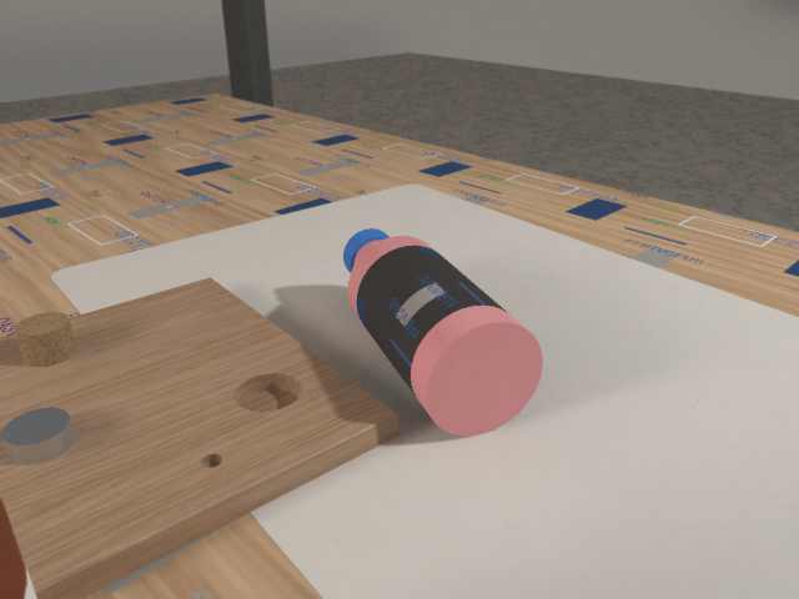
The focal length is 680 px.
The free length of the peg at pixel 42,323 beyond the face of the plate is 16 mm.
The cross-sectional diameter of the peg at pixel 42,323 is 22 mm.
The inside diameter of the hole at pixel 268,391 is 28 mm.
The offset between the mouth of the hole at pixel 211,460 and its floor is 4 mm.
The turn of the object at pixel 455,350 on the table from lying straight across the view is 68 degrees.
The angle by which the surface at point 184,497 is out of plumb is 90 degrees.
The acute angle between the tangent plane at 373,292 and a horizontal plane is 61 degrees.
